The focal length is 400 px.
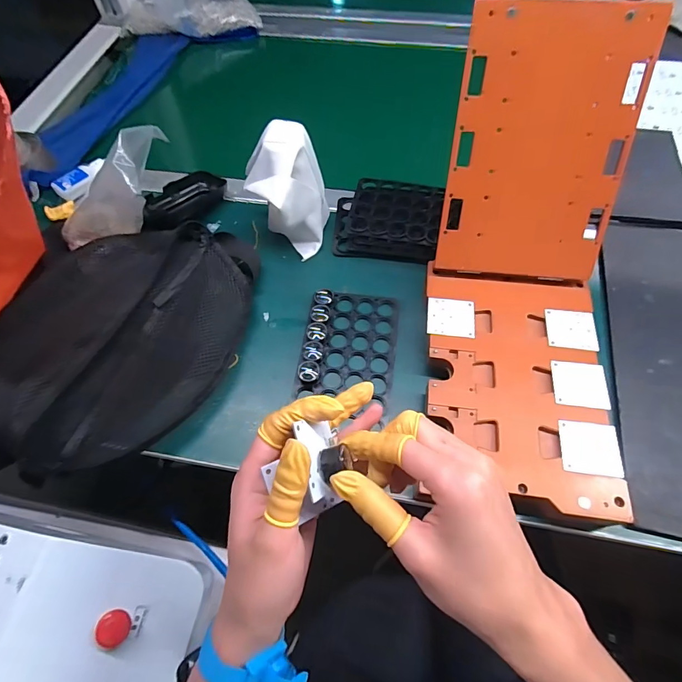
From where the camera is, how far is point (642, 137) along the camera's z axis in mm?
577

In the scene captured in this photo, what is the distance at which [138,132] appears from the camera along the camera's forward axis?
0.432 meters

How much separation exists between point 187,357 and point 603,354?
43.8 centimetres

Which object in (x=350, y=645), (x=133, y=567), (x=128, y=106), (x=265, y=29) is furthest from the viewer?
(x=265, y=29)

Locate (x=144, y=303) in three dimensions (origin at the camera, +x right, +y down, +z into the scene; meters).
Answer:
(-0.214, -0.041, 0.437)

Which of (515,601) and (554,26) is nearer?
(515,601)

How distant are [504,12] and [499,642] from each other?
1.511 ft

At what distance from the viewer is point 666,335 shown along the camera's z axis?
1.423 feet

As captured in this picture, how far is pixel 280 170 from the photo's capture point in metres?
0.431

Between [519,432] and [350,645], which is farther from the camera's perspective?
[350,645]

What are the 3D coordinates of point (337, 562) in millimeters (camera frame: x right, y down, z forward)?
(-5, 270, 493)

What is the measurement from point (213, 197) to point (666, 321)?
0.567 meters

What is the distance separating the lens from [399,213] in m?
0.500

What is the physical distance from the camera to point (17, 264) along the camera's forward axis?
425mm

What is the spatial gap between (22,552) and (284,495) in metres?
0.312

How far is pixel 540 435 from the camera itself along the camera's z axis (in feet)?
1.174

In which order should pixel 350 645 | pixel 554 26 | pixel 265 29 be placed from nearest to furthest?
pixel 554 26 → pixel 350 645 → pixel 265 29

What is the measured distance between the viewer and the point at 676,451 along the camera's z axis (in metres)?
0.374

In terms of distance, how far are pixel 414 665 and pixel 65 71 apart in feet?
3.480

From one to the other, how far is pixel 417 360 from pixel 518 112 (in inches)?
9.92

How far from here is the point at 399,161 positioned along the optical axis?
98.4 centimetres

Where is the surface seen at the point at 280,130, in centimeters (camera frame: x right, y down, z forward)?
(-6.5, -22.7, 43.5)

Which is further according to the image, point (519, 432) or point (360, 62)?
point (360, 62)
